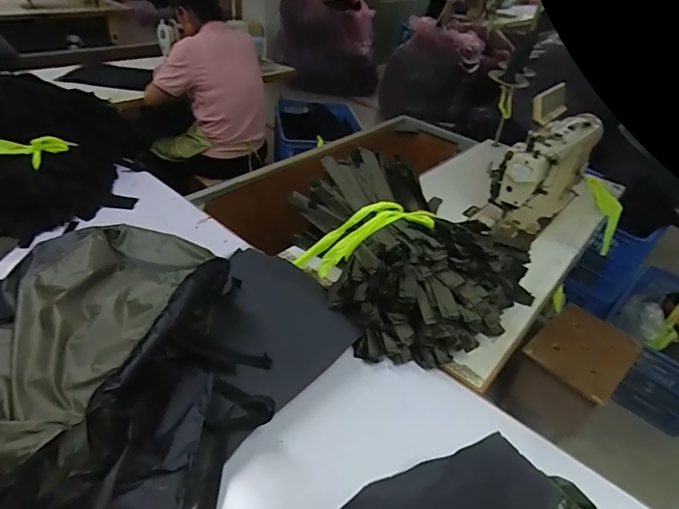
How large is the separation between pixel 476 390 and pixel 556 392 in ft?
1.999

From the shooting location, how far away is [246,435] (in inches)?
24.37

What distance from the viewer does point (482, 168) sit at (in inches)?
56.32

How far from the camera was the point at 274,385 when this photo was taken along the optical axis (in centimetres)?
68.1

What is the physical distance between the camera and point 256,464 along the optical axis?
65.3cm

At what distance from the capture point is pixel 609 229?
132.6 cm

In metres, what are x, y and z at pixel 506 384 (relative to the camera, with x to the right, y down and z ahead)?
(0.541, 0.423, 1.366)

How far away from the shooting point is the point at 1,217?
2.980 feet

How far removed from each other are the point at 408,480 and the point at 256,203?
1.067 m

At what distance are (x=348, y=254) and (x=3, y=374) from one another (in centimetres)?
58.2

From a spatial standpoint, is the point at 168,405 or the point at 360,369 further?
the point at 360,369

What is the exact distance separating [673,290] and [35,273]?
220.3 centimetres

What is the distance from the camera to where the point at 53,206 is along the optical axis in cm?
94.9

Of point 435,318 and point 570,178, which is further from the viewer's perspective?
point 570,178

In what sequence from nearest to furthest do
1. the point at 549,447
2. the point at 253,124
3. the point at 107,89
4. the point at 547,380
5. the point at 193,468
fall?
the point at 193,468
the point at 549,447
the point at 547,380
the point at 107,89
the point at 253,124

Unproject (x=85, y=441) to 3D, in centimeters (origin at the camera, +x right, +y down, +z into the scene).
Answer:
(-33.7, 24.9, 55.9)

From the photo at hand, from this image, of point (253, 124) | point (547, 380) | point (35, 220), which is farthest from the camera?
point (253, 124)

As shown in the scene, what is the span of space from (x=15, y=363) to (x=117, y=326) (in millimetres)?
119

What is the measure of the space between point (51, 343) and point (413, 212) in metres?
0.667

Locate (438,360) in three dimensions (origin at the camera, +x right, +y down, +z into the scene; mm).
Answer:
(179, 193, 762)

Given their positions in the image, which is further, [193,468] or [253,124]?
[253,124]

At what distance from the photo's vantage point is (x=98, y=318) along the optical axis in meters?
0.597

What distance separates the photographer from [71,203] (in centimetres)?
96.8
